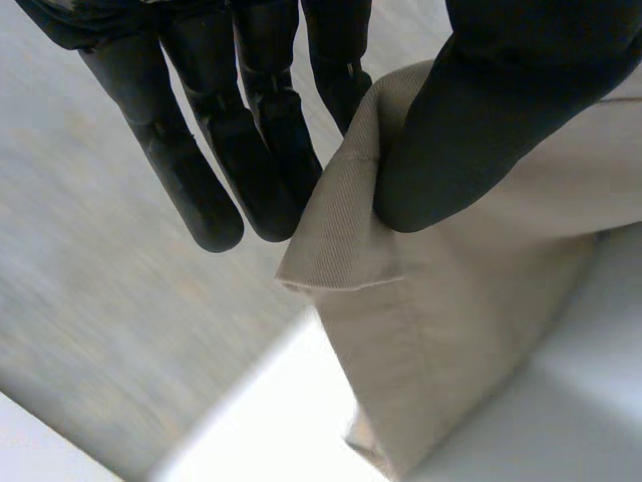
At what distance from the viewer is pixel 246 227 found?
0.564 metres

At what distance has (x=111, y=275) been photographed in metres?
0.534

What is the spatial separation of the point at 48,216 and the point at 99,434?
30.9 cm

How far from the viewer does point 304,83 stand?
0.563 m

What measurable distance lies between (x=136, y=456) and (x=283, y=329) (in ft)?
0.900

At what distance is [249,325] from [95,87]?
1.252 ft

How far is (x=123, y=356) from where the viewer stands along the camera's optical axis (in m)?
0.545

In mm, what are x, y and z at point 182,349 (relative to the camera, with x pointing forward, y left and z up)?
(560, 199, -151)

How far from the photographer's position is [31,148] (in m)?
0.504

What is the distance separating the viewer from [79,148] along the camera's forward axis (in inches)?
20.27

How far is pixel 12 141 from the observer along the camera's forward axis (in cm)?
50.0

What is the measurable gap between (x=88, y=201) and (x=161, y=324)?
193mm

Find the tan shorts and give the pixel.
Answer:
(451, 332)

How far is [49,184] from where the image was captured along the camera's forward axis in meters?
0.511

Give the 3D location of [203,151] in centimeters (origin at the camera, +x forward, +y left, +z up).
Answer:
(54.6, 16.5, 13.0)
